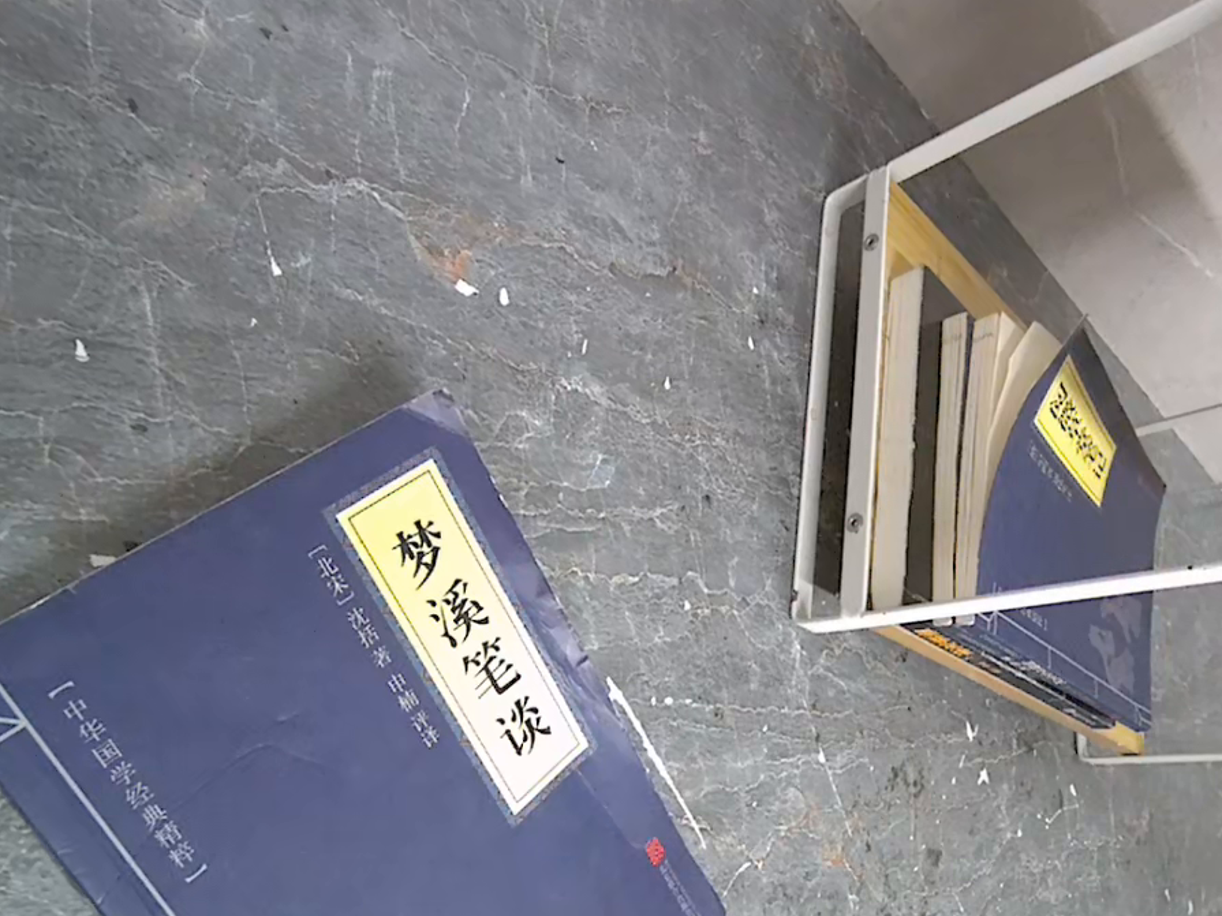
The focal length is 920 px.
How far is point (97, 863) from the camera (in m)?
0.194
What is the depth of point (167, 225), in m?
0.228
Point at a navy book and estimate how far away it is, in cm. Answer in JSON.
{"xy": [298, 728], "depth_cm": 22.7}
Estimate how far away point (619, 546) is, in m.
0.321
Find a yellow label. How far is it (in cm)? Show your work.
Location: (407, 530)
Edges: (384, 486), (549, 785)
Size in the image = √((549 − 384)² + (785 − 486)²) = 342 px
Actual size ≈ 9.4 cm
Distance = focal length × actual size ÷ size in the image = 920 × 9.4 ÷ 342 = 25.3 cm
